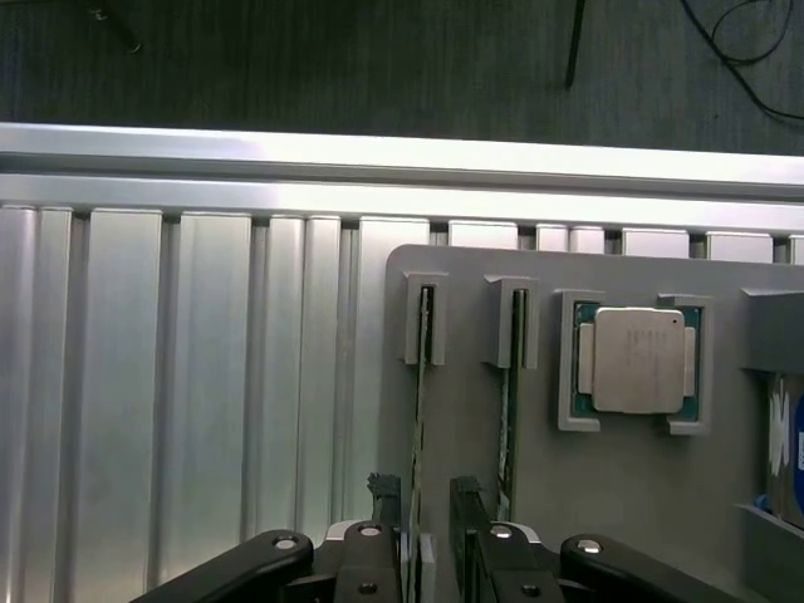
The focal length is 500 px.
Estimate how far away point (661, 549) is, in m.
0.213
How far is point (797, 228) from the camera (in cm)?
22.8
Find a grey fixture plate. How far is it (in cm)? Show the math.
Location: (657, 490)
Endpoints: (381, 420), (765, 440)
Apparent span = √((765 − 381)² + (440 − 420)²) = 385 px
True span ≈ 17.0 cm
Depth = focal length × true span / apparent span = 500 × 17.0 / 385 = 22.1 cm
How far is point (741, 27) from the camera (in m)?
1.121
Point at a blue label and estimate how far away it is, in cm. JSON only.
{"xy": [797, 439], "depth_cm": 19.6}
